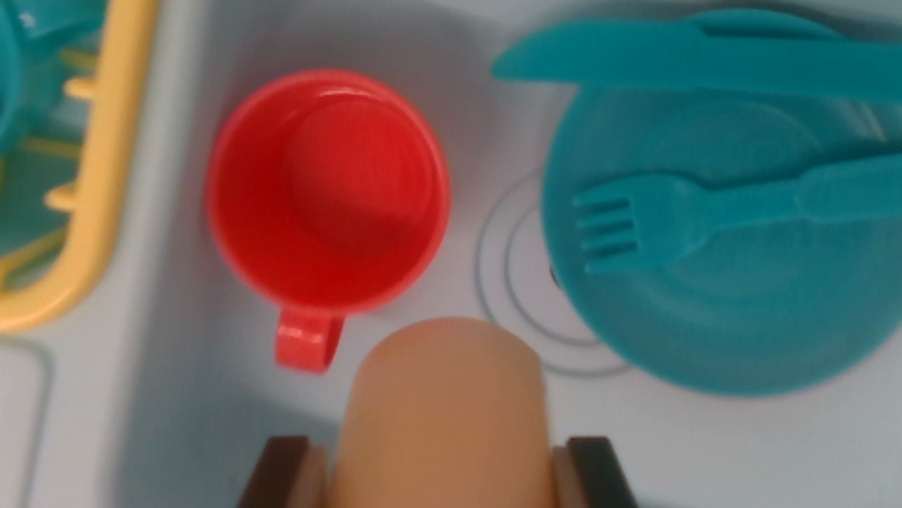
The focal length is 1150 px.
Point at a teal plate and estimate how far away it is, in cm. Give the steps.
Position in the image: (777, 308)
Edge pixels: (728, 394), (750, 97)
Size in pixels = √((750 − 728)² + (394 − 97)²) = 298 px
Actual size ≈ 7.5 cm
Distance = focal length × actual size ÷ size in pixels = 1150 × 7.5 ÷ 298 = 28.9 cm
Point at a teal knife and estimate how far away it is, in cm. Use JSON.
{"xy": [592, 52], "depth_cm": 29.3}
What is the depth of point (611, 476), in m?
0.133
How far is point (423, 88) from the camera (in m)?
0.313
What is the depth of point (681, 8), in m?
0.305
